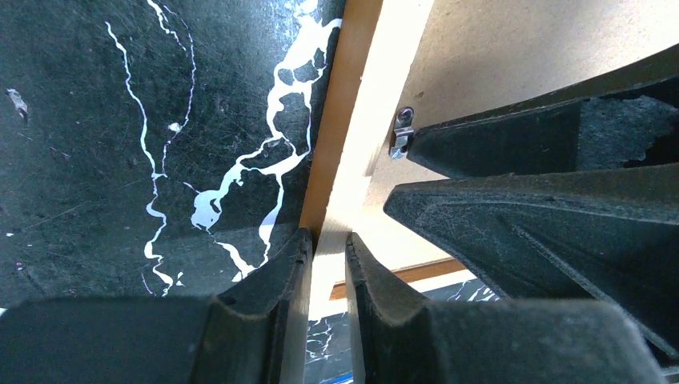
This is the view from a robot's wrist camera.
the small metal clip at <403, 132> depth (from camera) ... 12.9 cm
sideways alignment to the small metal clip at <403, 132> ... right by 2.9 cm
